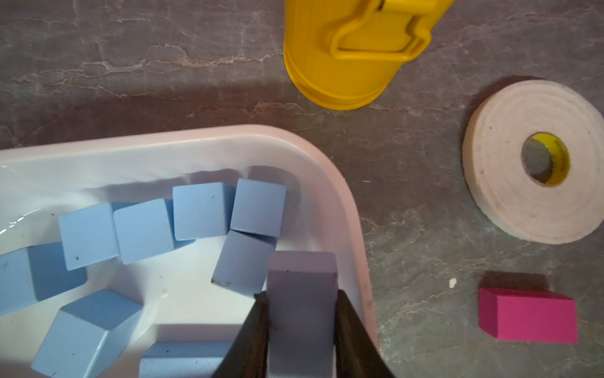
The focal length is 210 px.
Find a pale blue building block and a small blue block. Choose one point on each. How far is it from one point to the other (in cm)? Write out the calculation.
Pale blue building block: at (86, 339), depth ≈ 11.3 cm
Small blue block: at (259, 205), depth ≈ 12.7 cm
Difference across the image ≈ 11.1 cm
Depth difference = 12.7 - 11.3 = 1.4 cm
Distance = sqrt(difference across the image^2 + depth difference^2) = sqrt(11.1^2 + 1.4^2) = 11.2 cm
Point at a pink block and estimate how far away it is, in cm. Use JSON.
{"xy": [519, 315], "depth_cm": 14.8}
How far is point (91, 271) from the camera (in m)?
0.14
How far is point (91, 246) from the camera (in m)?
0.12
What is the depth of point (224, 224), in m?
0.12
